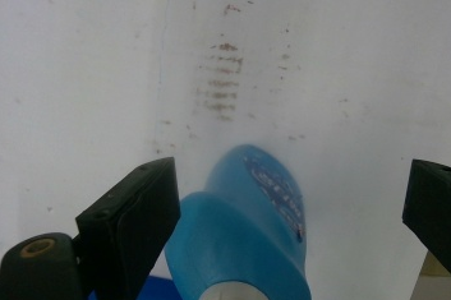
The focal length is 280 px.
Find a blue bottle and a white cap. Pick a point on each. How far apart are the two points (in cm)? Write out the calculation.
Blue bottle: at (235, 245), depth ≈ 12.1 cm
White cap: at (226, 292), depth ≈ 10.5 cm
Difference in the image plane ≈ 1.3 cm
Depth difference = 12.1 - 10.5 = 1.6 cm
Distance = √(difference in the image plane² + depth difference²) = √(1.3² + 1.6²) = 2.1 cm
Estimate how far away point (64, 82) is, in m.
0.279
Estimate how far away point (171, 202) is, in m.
0.094
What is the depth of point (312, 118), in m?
0.268
